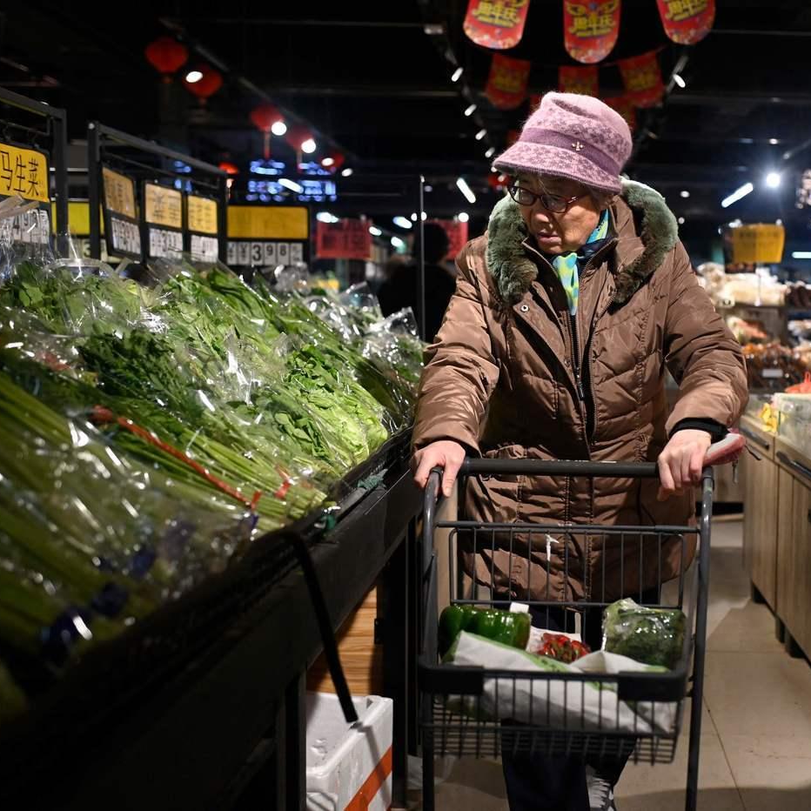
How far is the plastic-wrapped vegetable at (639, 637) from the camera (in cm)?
181.8
